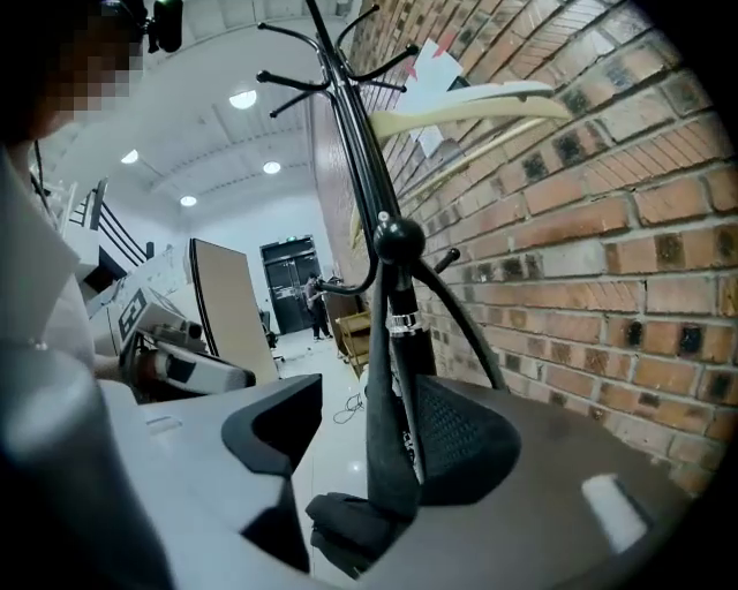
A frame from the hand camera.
[request] How far does the camera sit from the surface at column 236, row 246? No need to be exact. Tell me briefly.
[reply] It's roughly 5.1 m from the lens.
[request] Measure how much further back the surface at column 271, row 174 is relative to the surface at column 349, row 312. No need to be exact. Tell me briefly.
[reply] About 2.9 m.
[request] From the camera, how far is the surface at column 415, row 212? No need to be exact. Tell me briefly.
[reply] Roughly 0.6 m from the viewpoint.
[request] is the surface at column 225, row 216 more distant from the lens than the surface at column 302, row 142
[reply] yes
[request] How far is the surface at column 233, row 349 from me, looking through this camera? No need to be exact. Tell me briefly.
[reply] I'd estimate 1.4 m.
[request] how far away is the surface at column 236, row 246 from the surface at column 415, row 212
No need to be exact. Tell me briefly.
[reply] Around 6.6 m.
